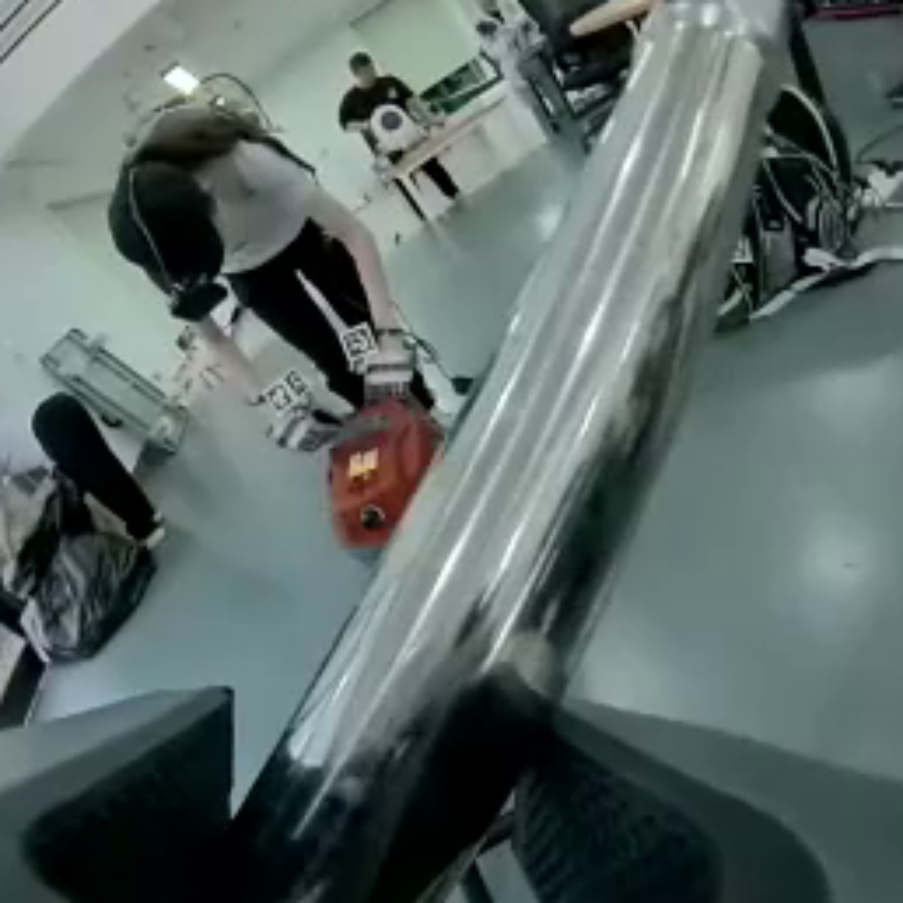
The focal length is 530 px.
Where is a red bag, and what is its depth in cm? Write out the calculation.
Pixel: (383, 449)
Edges: (336, 537), (411, 402)
Apparent size = √((411 - 336)² + (537 - 402)²) = 154 px
Actual size ≈ 29.7 cm
Distance from the camera = focal length · actual size / apparent size = 530 · 29.7 / 154 = 102.2 cm
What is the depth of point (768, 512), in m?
0.854
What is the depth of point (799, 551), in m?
0.766
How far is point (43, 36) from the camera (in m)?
2.775
